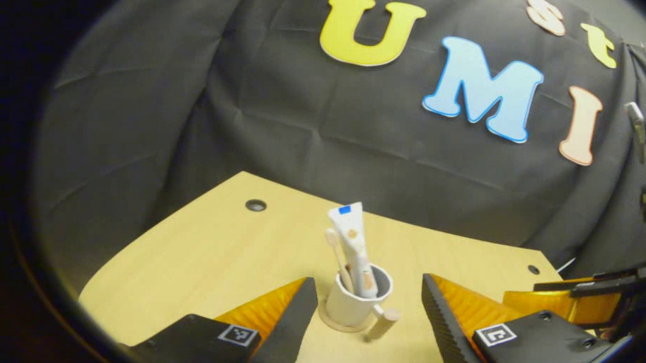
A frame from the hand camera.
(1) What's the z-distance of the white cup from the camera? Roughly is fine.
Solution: 11 inches, roughly.
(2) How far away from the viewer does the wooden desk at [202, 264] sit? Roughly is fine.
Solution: I'd say 15 inches.
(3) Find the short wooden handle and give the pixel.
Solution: [383, 325]
